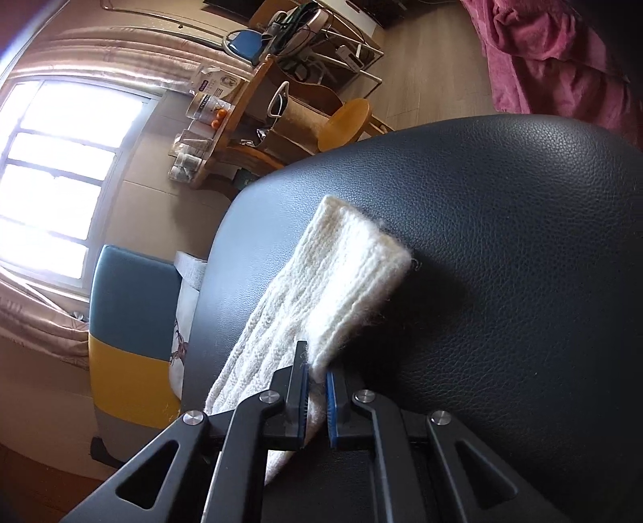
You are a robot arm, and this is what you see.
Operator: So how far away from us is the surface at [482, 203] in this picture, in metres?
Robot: The camera is 0.079 metres from the surface at [482, 203].
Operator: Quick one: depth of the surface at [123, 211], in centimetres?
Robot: 89.2 centimetres, roughly.
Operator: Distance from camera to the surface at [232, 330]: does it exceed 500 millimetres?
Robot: No
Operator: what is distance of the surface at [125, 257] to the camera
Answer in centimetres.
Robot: 75.5 centimetres from the camera.
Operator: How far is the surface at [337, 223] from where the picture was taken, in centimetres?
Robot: The surface at [337, 223] sits about 14.0 centimetres away.
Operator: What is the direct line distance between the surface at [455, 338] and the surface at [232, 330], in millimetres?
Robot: They're about 209 millimetres apart.
